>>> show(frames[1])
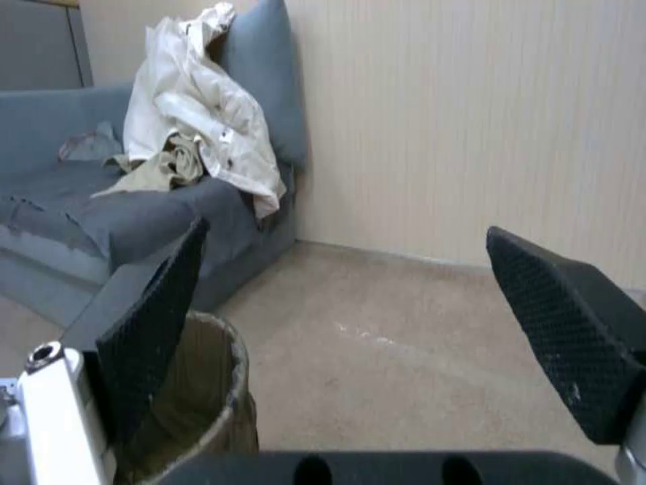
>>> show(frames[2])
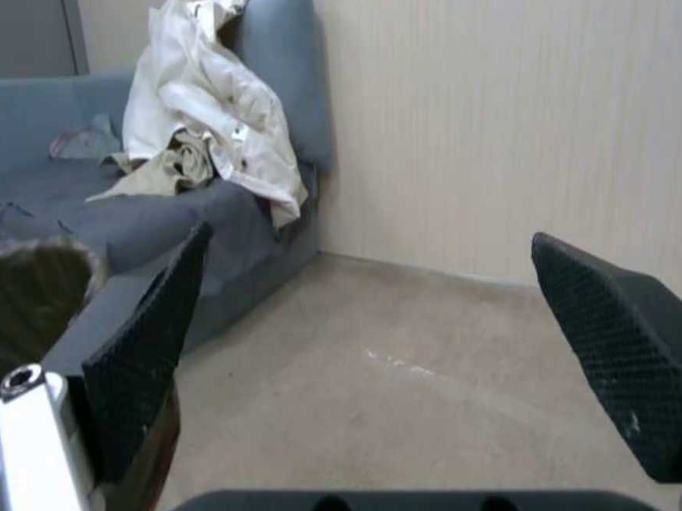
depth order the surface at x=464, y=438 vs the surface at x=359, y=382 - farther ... the surface at x=359, y=382
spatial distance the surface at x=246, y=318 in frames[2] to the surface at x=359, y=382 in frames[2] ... 0.391 m
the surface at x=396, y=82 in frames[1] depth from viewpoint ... 1.032 m
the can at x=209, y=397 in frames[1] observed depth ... 0.455 m
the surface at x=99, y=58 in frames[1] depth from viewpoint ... 1.727 m
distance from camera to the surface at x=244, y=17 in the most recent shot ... 1.113 m
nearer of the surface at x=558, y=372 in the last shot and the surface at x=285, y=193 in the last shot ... the surface at x=558, y=372 in the last shot
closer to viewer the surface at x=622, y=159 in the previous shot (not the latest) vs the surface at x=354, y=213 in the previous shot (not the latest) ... the surface at x=622, y=159 in the previous shot (not the latest)
